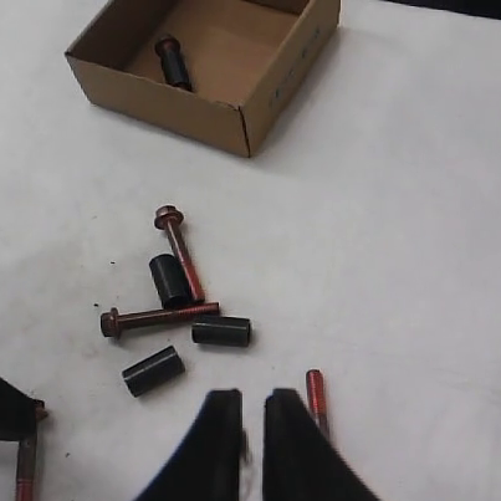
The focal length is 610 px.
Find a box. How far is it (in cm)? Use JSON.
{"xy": [250, 50], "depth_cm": 50.4}
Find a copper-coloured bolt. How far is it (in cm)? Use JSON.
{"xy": [316, 392], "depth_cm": 35.6}
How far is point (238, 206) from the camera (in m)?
0.434
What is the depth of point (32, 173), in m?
0.473
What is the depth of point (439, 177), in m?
0.424
